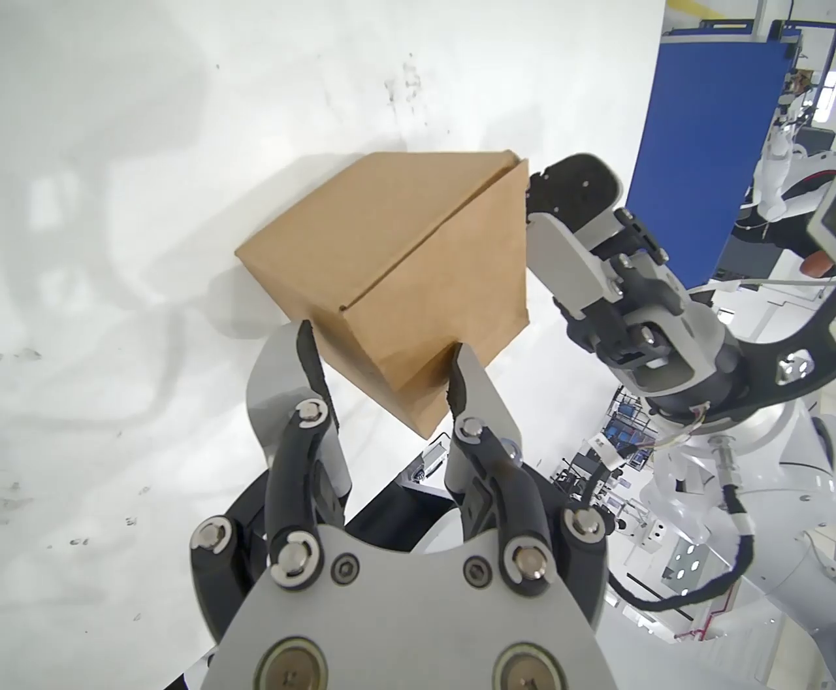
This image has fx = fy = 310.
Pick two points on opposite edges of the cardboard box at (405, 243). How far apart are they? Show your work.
True size ≈ 10.9 cm
Opposite edges: (331, 179), (513, 337)
Apparent size = sqrt((513 - 331)^2 + (337 - 179)^2) = 241 px
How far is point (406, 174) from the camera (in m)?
0.116
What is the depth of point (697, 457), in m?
0.186
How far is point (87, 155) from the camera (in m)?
0.083
